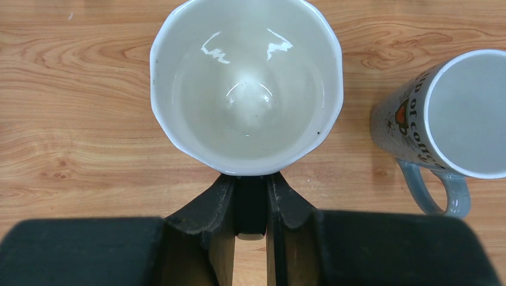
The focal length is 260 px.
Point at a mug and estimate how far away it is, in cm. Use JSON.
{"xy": [246, 56], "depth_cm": 12.9}
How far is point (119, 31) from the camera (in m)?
0.223
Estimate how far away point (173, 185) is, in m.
0.219
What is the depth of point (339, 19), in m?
0.223
